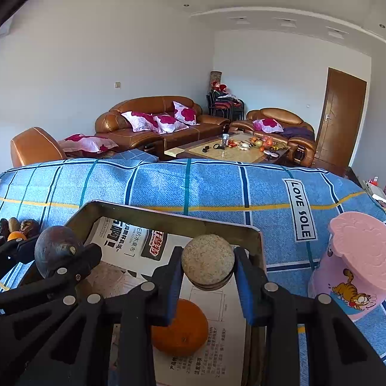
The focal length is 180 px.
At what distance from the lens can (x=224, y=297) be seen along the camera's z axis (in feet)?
0.490

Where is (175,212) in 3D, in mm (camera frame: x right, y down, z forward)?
(-22, 25, 227)

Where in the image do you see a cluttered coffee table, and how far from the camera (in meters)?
(235,149), 1.603 meters

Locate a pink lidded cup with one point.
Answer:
[366,273]

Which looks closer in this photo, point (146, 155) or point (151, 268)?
point (151, 268)

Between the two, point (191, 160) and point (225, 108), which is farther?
point (225, 108)

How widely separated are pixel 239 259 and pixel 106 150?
1.516 metres

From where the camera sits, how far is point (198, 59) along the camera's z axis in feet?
10.431

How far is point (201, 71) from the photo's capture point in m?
3.404

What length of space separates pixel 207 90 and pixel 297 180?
14.046 feet

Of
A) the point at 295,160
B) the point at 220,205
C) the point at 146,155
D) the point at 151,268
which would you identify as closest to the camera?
the point at 151,268

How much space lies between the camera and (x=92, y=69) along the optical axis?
5.675 ft

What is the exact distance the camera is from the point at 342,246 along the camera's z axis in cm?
10.0

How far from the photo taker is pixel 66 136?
1857 millimetres

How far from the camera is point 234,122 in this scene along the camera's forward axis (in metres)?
3.094

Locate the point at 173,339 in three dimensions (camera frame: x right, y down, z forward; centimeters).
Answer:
(-1.5, 9.4, 8.9)

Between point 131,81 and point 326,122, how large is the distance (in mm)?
3732

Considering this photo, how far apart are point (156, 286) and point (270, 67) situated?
4336mm

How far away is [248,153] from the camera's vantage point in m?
1.539
